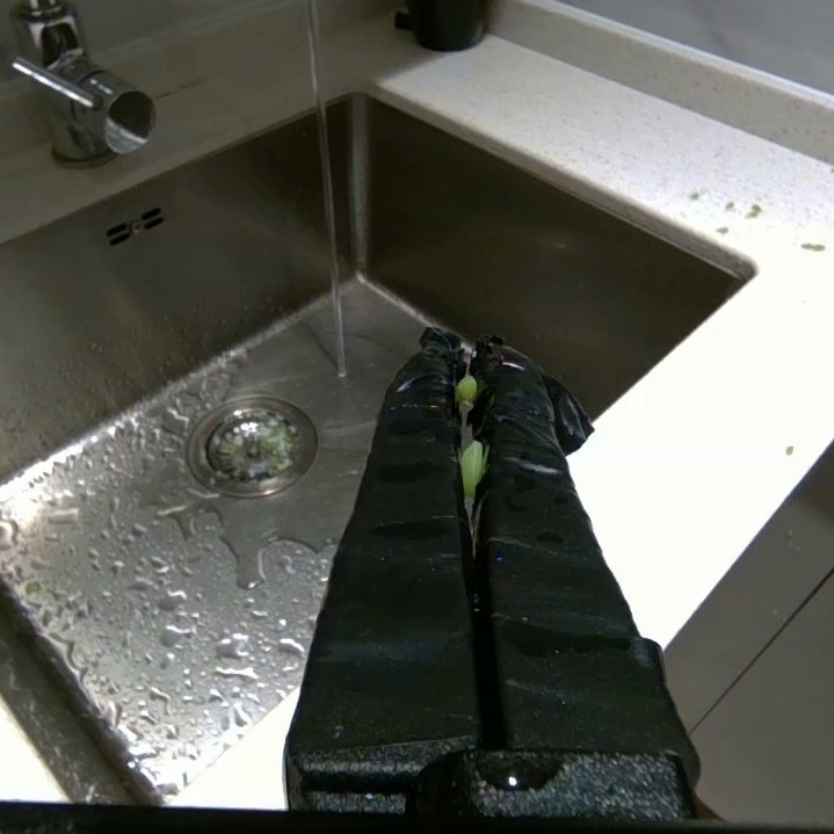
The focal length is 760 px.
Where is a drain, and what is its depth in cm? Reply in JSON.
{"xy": [252, 442], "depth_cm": 69.6}
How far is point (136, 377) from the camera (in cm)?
69.6
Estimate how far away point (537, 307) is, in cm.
68.3
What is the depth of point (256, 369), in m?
0.753
